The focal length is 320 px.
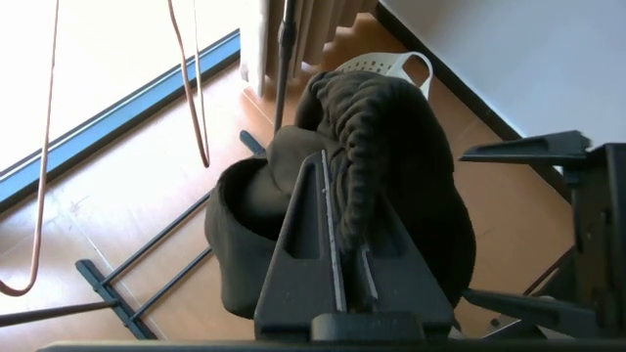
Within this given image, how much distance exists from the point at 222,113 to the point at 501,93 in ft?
3.992

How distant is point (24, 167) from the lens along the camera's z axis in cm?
118.8

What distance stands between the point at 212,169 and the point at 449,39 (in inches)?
45.90

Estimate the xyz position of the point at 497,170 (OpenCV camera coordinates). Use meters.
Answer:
(0.870, -0.030, 1.456)

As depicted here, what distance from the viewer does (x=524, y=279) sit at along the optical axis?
1299mm

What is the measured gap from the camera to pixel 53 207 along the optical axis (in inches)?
46.88

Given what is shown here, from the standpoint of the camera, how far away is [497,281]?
4.221 feet

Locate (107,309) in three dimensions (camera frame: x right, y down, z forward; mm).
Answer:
(-706, 465, 1107)

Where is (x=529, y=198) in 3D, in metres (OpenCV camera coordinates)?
(1.001, 0.095, 1.426)

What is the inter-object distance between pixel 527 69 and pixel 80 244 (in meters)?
1.812

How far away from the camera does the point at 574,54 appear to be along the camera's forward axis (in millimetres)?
1066

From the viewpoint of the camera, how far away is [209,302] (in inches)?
45.52

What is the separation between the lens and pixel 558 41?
42.43 inches

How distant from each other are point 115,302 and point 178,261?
0.231m

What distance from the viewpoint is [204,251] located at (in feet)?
3.921

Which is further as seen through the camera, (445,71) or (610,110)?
(445,71)

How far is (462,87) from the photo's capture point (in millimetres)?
1481

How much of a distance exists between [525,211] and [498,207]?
131mm

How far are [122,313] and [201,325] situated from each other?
10.48 inches
